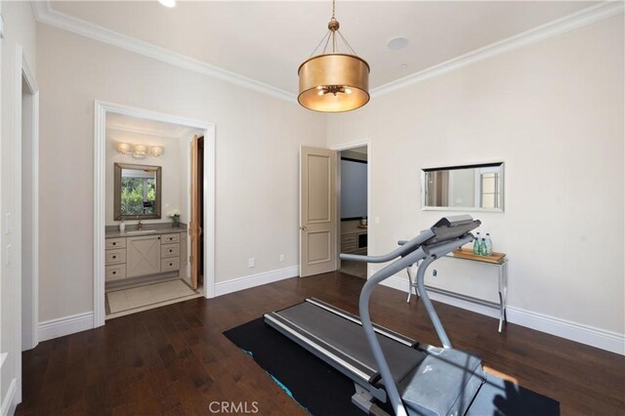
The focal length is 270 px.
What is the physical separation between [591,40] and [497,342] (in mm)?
3011

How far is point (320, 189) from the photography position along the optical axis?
4852 millimetres

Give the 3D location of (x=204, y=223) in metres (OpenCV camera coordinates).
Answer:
(-1.48, 0.21, 3.67)

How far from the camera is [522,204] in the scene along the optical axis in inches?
115

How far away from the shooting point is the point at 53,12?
2.52 metres

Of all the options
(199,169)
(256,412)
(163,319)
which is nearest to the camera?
(256,412)

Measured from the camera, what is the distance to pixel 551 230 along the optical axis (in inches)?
109

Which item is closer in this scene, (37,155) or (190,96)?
(37,155)

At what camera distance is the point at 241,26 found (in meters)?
2.76

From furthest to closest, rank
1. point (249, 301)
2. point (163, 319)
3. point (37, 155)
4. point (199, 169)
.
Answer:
point (199, 169), point (249, 301), point (163, 319), point (37, 155)

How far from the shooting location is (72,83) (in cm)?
271

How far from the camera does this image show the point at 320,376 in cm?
208

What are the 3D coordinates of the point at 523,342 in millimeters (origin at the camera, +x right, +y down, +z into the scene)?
(2049, 1301, 2590)

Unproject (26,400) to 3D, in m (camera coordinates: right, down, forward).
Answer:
(-1.93, 1.31, 1.81)

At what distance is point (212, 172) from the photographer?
364cm

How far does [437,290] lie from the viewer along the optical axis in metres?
3.50

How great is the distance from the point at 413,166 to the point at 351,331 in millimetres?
2458

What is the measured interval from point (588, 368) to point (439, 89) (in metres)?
3.28

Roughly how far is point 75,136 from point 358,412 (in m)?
3.54

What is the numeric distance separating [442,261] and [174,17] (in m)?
4.16

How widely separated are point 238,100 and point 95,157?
1.96 m

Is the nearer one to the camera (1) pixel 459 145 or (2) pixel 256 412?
(2) pixel 256 412

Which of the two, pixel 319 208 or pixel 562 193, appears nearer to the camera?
pixel 562 193
